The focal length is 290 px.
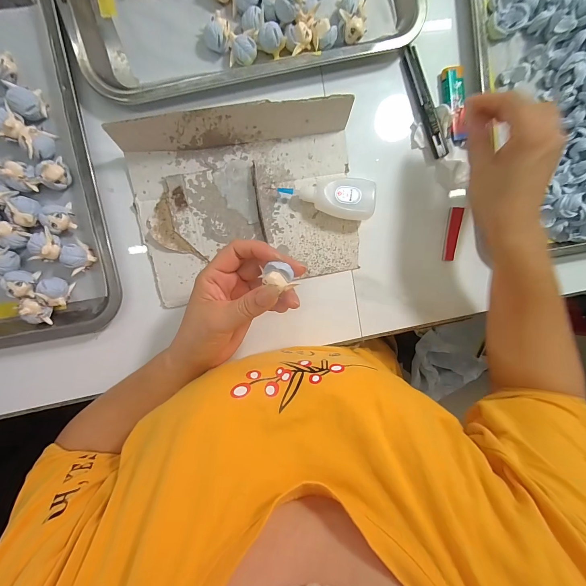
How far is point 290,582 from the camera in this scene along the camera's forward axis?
6.23 inches

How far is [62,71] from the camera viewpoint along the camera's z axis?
27.5 cm

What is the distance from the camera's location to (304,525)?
180mm

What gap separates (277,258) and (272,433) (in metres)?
0.13

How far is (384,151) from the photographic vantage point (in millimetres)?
345

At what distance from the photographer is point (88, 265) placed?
30.3 cm

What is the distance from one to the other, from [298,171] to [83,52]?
0.23 metres

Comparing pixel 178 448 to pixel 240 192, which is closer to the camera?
pixel 178 448

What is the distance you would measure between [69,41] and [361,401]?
16.43 inches

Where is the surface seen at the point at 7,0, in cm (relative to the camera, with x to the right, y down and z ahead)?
(-27.6, -28.3, 28.1)

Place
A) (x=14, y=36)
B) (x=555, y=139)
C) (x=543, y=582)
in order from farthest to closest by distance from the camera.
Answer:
(x=14, y=36), (x=555, y=139), (x=543, y=582)

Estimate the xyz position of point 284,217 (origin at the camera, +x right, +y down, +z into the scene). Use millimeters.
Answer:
(-10, -85, 331)

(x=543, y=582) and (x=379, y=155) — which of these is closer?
(x=543, y=582)

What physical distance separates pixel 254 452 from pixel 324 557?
0.230 ft

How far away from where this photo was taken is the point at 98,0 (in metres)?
0.29

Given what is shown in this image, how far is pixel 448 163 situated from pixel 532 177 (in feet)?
0.37

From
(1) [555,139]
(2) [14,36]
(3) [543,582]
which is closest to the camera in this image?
(3) [543,582]

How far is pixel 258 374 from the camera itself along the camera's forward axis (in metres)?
0.24

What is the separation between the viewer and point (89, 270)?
1.009 ft

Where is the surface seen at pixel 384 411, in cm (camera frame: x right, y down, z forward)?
(6.8, 8.8, 21.6)

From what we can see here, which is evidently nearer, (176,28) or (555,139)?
(555,139)

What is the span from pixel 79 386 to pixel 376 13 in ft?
1.72

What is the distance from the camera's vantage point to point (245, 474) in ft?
0.63
